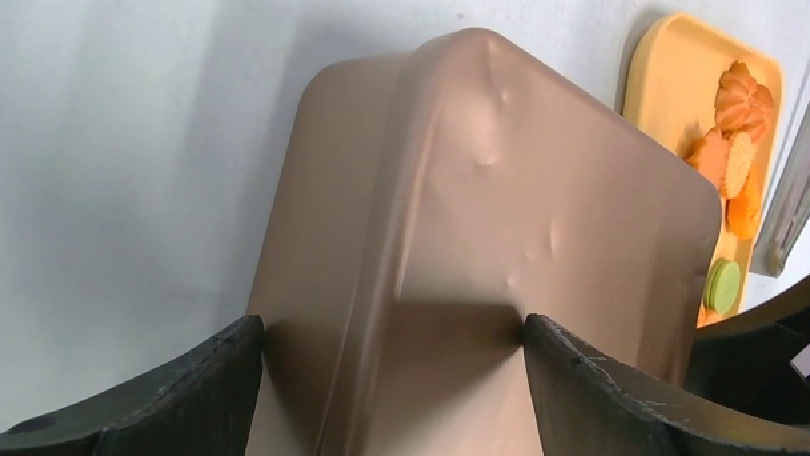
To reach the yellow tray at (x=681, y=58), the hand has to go right.
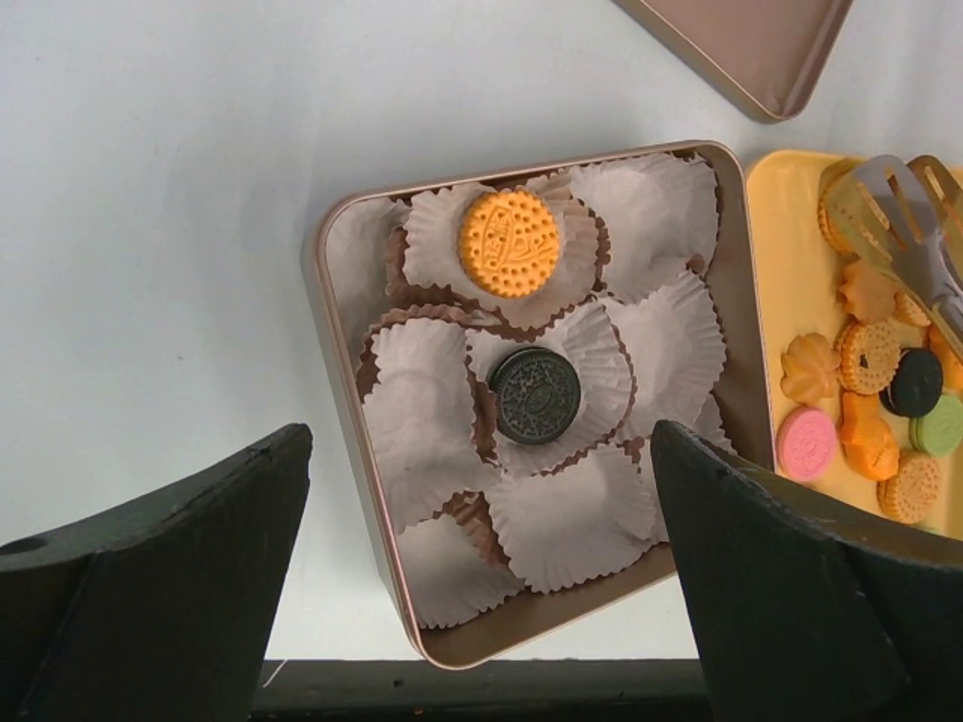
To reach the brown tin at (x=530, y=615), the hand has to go right.
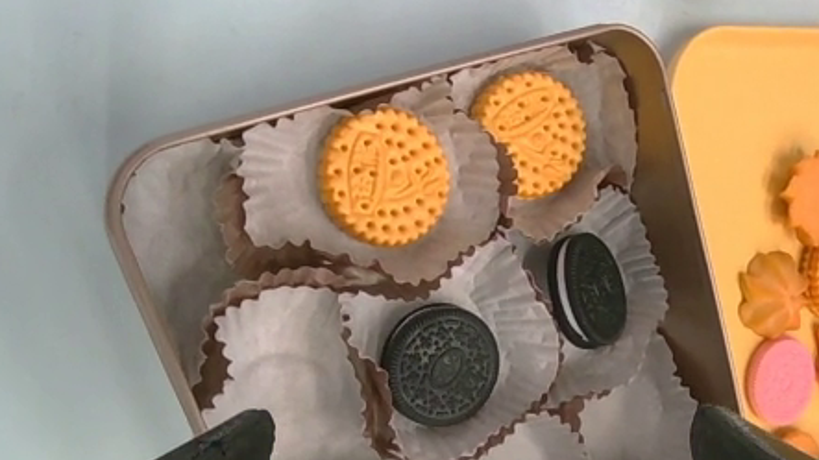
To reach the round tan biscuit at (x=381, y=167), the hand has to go left.
